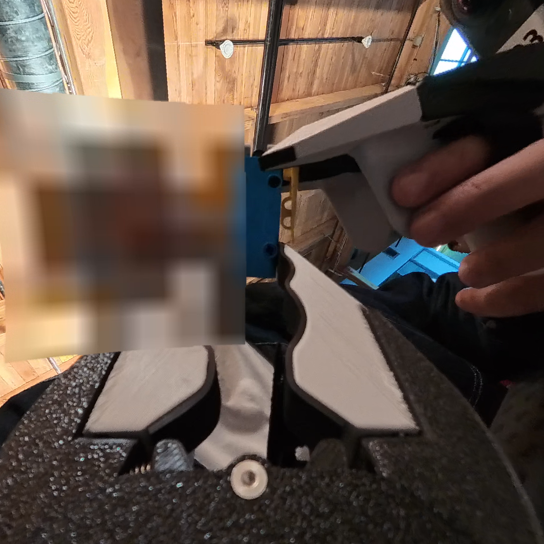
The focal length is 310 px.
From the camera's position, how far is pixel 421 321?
40.1 centimetres

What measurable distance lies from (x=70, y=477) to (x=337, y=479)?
0.152 ft

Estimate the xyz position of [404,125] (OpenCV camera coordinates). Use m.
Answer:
(0.051, -0.057, 0.128)

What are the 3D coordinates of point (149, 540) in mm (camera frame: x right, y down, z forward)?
(-18, 39, 43)

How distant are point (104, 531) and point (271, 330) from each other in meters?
0.401

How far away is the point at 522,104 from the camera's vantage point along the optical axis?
5.07 inches

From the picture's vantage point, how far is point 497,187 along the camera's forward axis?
0.124 meters

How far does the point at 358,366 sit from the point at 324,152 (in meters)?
0.090

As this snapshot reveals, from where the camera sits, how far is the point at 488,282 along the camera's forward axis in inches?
5.78

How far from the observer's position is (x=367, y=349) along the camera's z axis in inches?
3.23

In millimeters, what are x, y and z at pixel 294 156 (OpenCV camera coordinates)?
(9, -48, 132)

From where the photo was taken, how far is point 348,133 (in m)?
0.129

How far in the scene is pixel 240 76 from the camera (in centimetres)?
316.9

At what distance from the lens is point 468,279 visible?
15.2 cm

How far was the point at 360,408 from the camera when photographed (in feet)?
0.221
